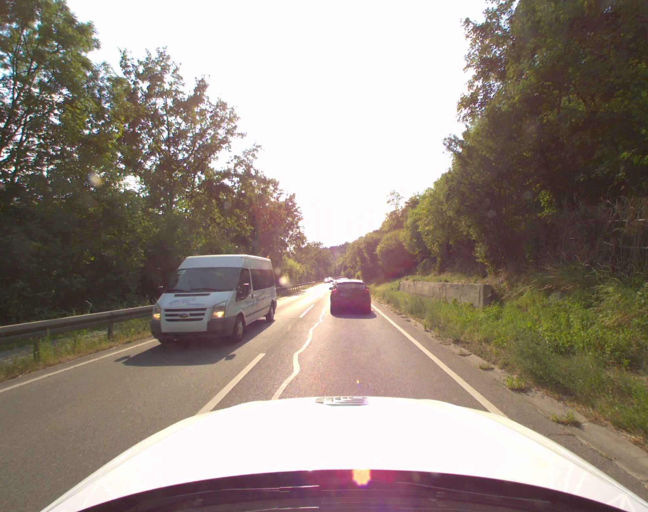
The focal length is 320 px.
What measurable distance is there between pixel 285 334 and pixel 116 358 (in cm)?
371

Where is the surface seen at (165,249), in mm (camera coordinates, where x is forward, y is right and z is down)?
(17971, -8592, -296)

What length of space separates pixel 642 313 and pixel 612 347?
714 millimetres

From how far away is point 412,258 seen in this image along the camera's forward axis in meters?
34.2

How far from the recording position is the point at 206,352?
6.76 m

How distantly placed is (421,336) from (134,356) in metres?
6.43

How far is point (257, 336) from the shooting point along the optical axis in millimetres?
8571

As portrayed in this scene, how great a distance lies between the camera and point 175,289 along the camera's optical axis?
66.4 feet

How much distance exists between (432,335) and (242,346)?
4.74 metres

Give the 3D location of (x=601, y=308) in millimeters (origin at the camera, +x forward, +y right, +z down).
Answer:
(5718, 5194, 973)

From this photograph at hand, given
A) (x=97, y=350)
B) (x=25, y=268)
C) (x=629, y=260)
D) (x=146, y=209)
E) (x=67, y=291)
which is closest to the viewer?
(x=629, y=260)

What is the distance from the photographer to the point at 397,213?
47.6m

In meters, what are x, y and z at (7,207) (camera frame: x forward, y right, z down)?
(12.25, -11.41, -1.71)

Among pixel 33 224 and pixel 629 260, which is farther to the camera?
pixel 33 224

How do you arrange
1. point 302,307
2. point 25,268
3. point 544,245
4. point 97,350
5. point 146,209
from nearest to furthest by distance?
point 97,350 → point 544,245 → point 25,268 → point 146,209 → point 302,307

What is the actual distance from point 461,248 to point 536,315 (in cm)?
1147

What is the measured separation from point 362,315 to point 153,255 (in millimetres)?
10737

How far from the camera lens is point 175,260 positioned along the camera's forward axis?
17.8 meters

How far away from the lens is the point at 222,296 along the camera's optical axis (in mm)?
9616

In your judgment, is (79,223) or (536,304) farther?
(79,223)

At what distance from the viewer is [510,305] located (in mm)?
8707

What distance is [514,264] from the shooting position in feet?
39.0

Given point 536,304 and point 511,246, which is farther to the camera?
point 511,246
